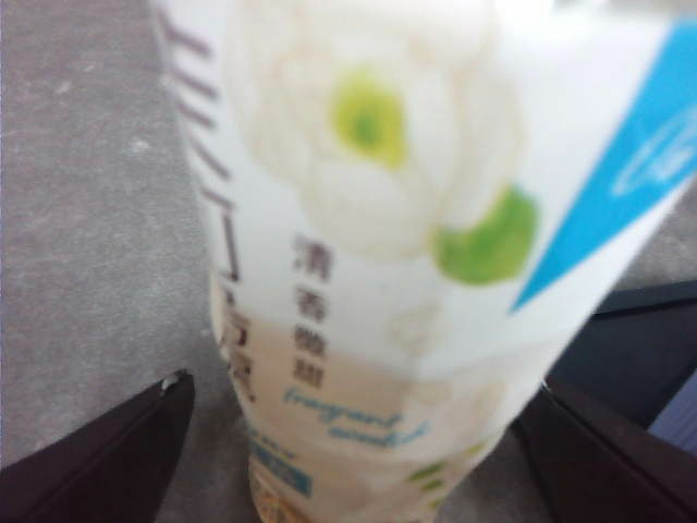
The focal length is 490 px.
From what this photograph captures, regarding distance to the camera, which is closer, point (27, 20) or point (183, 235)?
point (183, 235)

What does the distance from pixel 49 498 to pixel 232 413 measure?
0.111 meters

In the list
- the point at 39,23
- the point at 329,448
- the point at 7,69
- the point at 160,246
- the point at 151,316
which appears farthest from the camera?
the point at 39,23

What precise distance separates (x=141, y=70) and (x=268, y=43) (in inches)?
13.02

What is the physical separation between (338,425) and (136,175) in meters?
0.231

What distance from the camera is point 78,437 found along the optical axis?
0.089 metres

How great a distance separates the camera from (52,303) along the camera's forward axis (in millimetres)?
207

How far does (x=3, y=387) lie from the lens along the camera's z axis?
18.2 centimetres

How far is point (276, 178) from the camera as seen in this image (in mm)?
51

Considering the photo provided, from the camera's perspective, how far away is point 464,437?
7.9 cm

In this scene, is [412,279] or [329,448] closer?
[412,279]

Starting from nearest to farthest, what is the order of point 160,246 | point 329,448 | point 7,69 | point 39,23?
point 329,448, point 160,246, point 7,69, point 39,23

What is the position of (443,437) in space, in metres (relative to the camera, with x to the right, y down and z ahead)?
(0.013, 0.027, 0.077)

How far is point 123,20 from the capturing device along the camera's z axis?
374mm

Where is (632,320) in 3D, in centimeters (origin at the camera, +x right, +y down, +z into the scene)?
(12.3, 2.6, 22.3)

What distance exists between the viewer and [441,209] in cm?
5.0

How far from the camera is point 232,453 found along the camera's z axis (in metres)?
0.173

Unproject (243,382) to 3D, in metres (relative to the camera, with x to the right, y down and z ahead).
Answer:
(-0.018, 0.019, 0.079)

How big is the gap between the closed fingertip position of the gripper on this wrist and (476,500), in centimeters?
7.9

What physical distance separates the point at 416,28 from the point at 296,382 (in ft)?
0.153

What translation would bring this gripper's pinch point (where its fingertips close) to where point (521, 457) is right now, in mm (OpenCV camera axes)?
(59, 41, 57)

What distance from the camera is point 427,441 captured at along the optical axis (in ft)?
0.251

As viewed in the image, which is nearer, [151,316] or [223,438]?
[223,438]

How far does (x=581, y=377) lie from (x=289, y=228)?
0.183 meters

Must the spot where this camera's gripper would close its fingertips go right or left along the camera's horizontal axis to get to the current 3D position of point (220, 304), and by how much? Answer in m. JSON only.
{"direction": "left", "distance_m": 0.020}

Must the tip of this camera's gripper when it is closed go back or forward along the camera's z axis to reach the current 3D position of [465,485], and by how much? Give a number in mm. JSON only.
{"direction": "forward", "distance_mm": 49}

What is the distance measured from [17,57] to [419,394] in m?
0.387
